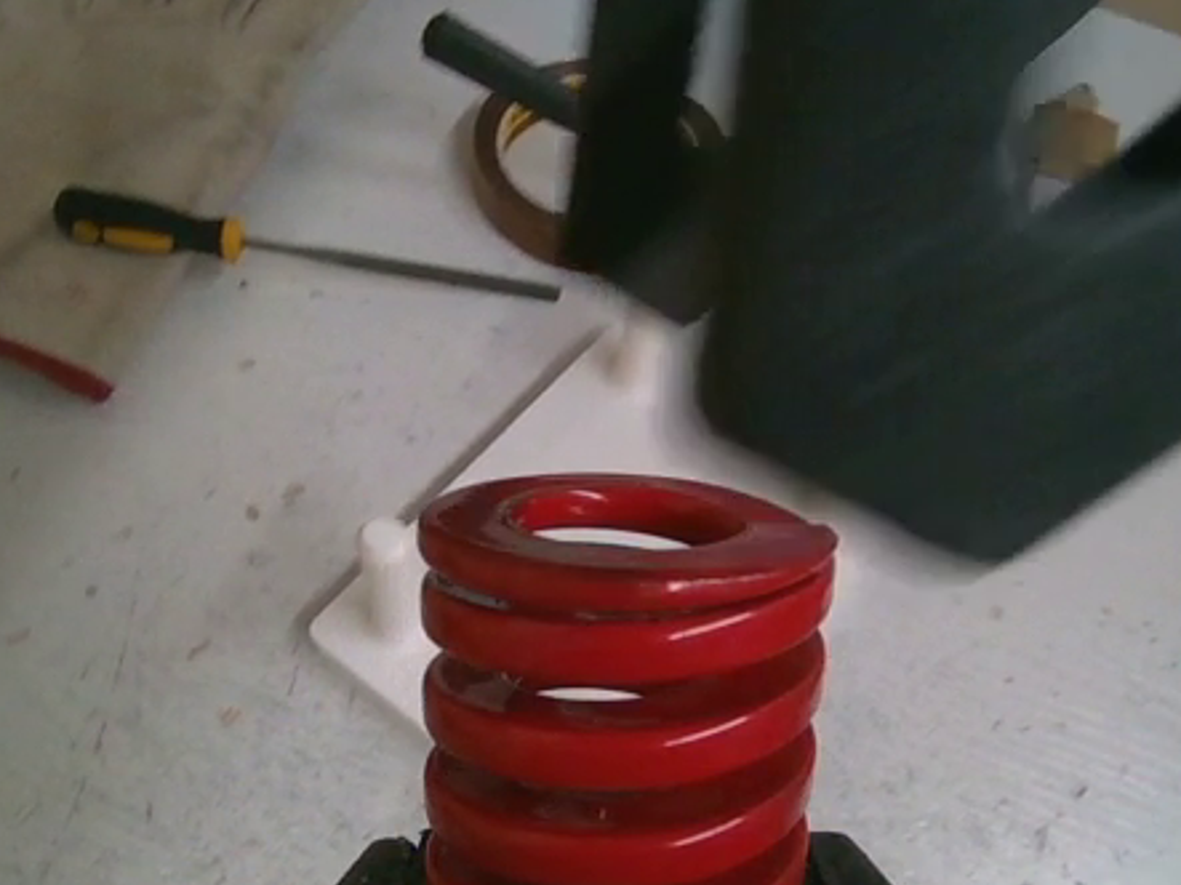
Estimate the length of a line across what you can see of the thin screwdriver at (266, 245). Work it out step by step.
Real span ≈ 17.6 cm
Opposite edges: (53, 210), (558, 294)
Apparent span = √((558 - 53)² + (294 - 210)²) = 512 px
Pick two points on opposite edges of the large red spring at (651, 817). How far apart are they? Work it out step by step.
Real span ≈ 2.9 cm
Opposite edges: (430, 817), (803, 817)
Apparent span = 803 - 430 = 373 px
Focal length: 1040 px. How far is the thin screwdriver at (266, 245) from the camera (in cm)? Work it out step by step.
Depth = focal length · real span / apparent span = 1040 · 17.6 / 512 = 35.8 cm
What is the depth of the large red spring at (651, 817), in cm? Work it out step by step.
Depth = focal length · real span / apparent span = 1040 · 2.9 / 373 = 8.1 cm
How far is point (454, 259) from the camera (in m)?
0.399
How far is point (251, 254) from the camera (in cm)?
39.0
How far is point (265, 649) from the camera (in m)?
0.319
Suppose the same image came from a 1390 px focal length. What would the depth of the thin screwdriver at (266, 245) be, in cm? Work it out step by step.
Depth = focal length · real span / apparent span = 1390 · 17.6 / 512 = 47.8 cm
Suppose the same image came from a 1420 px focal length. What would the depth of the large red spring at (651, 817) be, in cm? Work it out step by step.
Depth = focal length · real span / apparent span = 1420 · 2.9 / 373 = 11.0 cm
